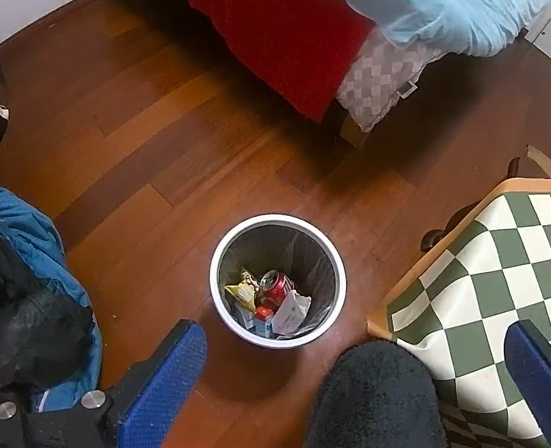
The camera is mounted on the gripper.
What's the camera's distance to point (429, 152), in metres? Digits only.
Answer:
1.211
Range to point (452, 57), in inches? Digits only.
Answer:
61.9
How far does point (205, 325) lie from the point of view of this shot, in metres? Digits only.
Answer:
0.846
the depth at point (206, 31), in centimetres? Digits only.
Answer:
134.7
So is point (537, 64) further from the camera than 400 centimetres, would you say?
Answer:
No
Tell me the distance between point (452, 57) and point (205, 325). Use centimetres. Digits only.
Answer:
169.7
